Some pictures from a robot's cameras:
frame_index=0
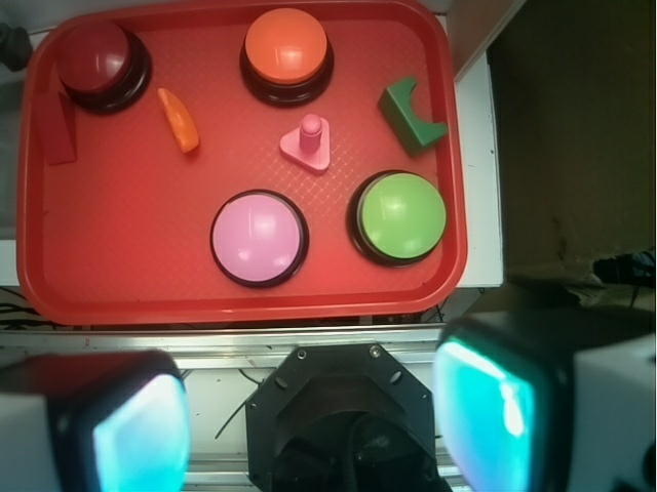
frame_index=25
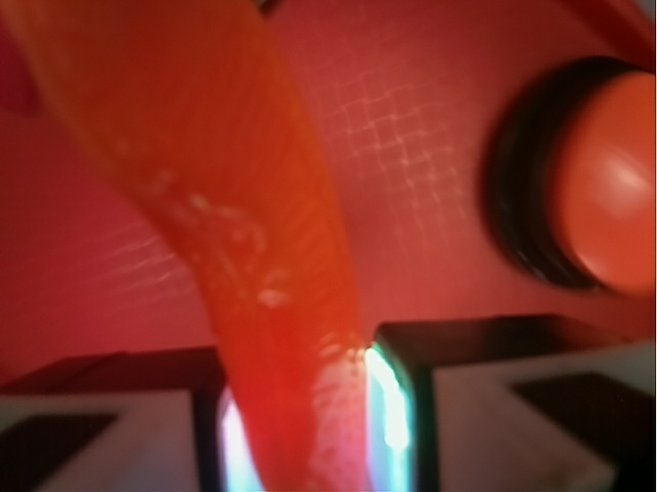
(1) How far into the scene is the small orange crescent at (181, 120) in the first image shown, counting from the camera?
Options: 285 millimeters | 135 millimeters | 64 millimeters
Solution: 285 millimeters
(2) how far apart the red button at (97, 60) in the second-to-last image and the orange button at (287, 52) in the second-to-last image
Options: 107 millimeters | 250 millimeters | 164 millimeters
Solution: 164 millimeters
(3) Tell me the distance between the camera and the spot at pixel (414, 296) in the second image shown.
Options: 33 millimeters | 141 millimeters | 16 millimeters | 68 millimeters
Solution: 141 millimeters
